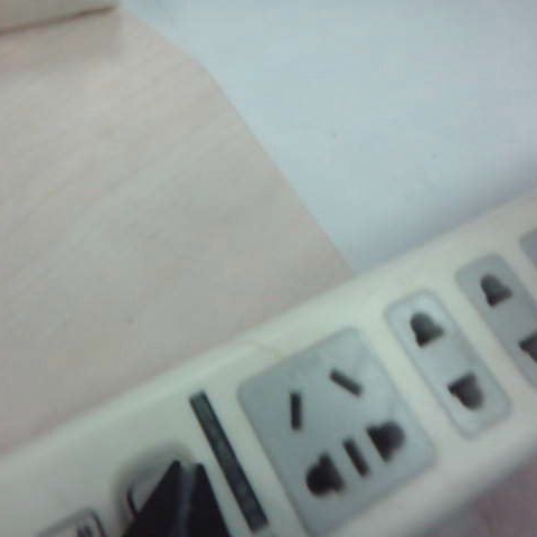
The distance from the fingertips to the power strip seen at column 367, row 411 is 4.2 cm.
